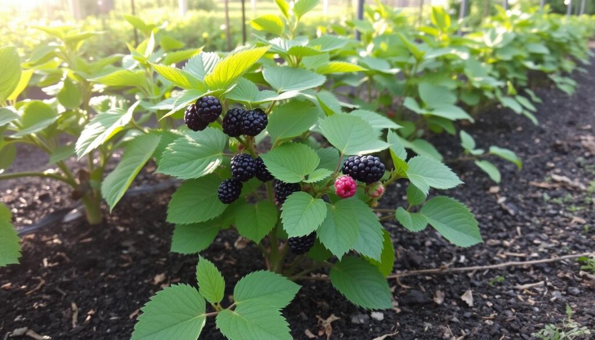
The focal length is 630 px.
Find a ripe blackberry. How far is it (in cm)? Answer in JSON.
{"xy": [364, 168], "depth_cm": 41.6}
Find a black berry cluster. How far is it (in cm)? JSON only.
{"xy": [244, 122], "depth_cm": 42.4}
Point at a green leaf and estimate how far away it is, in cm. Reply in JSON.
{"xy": [128, 168], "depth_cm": 48.9}
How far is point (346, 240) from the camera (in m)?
0.42
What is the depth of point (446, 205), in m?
0.50
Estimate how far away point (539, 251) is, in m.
0.63
